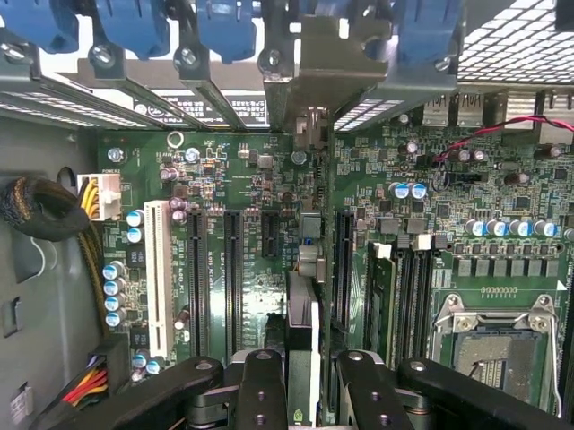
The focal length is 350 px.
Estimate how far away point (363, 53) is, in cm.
8.1
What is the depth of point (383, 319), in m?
0.191
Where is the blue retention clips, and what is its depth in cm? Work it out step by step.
Pixel: (220, 23)
Opposite edges: (198, 32), (256, 32)
Apparent size = 256 - 198 = 58 px
Actual size ≈ 1.2 cm
Distance from the camera = focal length · actual size / apparent size = 350 · 1.2 / 58 = 7.2 cm
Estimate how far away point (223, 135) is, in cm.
19.2
